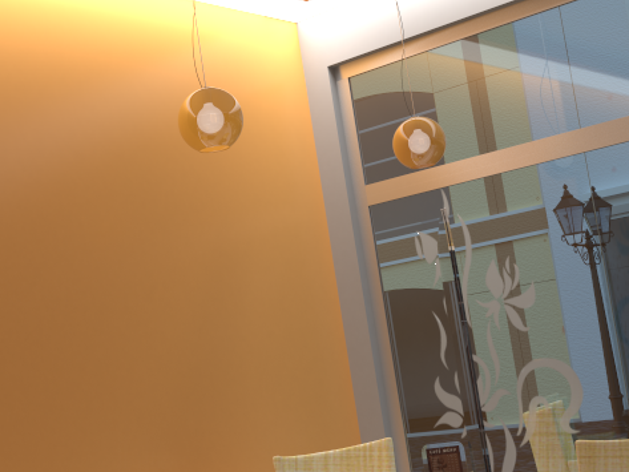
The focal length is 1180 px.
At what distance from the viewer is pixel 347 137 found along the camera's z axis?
8227 mm

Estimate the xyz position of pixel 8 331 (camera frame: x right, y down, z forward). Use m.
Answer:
(-1.54, 0.48, 5.82)

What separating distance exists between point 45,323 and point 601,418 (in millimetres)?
3351

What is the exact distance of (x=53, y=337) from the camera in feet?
19.8

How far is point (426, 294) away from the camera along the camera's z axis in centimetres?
788

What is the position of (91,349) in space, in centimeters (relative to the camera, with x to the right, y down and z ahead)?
(-120, 61, 624)

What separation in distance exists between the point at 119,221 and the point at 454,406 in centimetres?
260

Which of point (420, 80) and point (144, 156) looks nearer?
point (144, 156)

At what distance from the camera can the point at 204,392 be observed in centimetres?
690

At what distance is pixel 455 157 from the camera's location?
7.75m

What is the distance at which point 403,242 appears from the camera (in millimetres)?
7978

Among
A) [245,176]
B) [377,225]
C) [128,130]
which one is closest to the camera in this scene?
[128,130]

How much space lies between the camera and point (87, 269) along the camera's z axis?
20.8ft

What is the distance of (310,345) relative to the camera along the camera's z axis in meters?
7.81

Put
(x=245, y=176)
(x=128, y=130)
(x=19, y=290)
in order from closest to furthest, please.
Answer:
(x=19, y=290) → (x=128, y=130) → (x=245, y=176)

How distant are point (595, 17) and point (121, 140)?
2876mm

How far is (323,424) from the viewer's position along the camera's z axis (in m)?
7.77

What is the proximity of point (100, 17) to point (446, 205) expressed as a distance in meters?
2.54

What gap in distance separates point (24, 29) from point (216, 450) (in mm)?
2641

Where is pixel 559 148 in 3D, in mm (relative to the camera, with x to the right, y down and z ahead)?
(1459, -523, 7330)

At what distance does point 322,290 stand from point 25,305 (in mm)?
2597

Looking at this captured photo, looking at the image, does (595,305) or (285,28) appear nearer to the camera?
(595,305)
